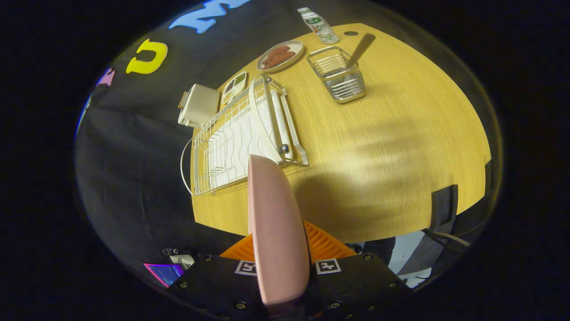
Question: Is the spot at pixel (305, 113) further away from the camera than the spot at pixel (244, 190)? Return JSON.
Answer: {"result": false}

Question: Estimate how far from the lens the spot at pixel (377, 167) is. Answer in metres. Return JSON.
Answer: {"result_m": 0.209}

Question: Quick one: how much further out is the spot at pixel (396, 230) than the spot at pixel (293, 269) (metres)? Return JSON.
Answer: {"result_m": 0.106}

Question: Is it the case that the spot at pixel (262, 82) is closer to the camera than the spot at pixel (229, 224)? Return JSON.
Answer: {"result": true}

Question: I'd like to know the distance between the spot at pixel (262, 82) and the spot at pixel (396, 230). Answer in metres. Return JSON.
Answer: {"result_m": 0.433}

